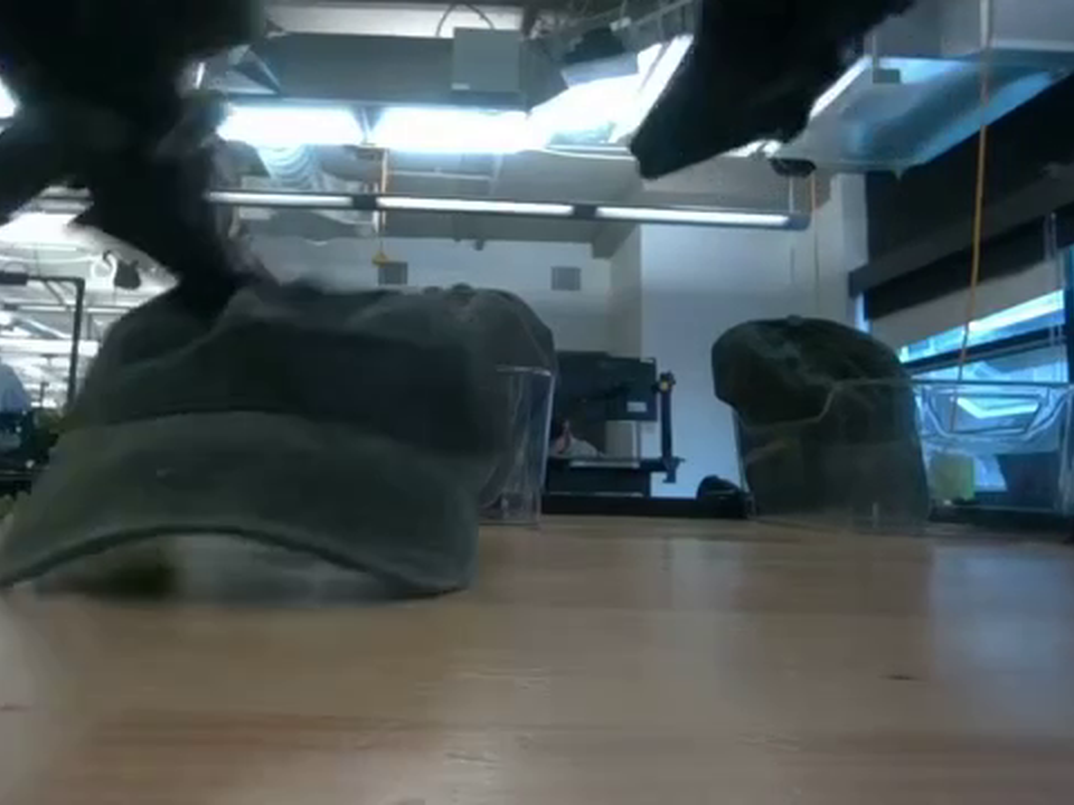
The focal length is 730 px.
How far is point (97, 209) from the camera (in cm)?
29.8
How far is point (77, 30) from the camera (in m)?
0.279
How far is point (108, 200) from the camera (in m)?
0.296
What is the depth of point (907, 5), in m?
0.348
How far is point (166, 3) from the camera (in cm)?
27.9
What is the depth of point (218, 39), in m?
0.285
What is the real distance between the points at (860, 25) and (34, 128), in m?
0.347
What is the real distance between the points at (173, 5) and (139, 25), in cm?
1.5
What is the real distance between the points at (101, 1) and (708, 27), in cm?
25.7
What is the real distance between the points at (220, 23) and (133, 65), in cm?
4.2
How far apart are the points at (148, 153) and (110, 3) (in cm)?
5.6
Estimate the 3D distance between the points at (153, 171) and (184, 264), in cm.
5.0
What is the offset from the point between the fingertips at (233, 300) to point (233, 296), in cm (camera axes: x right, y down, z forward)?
0.2, -0.1, -0.7
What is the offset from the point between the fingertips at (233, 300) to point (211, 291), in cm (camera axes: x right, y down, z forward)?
-0.8, -0.3, -1.0
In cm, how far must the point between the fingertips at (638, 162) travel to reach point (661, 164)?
2.2
